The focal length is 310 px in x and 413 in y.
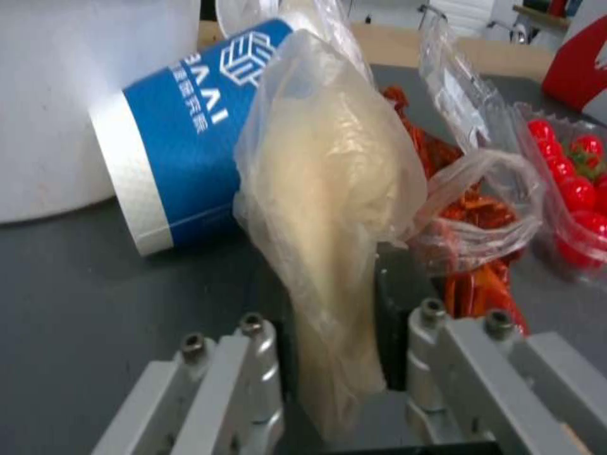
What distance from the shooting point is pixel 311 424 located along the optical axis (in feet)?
0.368

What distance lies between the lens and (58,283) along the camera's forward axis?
141mm

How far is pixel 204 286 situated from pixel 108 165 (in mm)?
57

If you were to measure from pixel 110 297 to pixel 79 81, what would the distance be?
7.5 centimetres

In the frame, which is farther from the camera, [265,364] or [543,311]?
[543,311]

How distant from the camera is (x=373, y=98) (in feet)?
0.356

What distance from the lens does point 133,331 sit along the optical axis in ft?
0.432

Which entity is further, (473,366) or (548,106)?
(548,106)

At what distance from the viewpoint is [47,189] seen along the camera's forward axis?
157 mm

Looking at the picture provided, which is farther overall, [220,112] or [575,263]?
[575,263]

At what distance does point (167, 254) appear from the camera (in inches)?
6.27

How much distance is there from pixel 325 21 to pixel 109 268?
0.446 feet

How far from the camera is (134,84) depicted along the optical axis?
0.134m

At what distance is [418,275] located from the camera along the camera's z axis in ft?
0.299

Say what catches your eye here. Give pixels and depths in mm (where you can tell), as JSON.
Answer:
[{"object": "plastic bag", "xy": [322, 208]}, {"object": "paper cup", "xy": [183, 146], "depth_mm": 131}, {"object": "red scraps", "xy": [474, 208], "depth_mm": 169}]

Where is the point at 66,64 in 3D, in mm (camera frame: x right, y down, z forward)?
(-101, -54, 132)

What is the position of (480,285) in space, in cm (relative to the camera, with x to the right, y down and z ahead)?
(7.9, 1.8, 13.8)

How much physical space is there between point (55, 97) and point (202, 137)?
6.8 cm
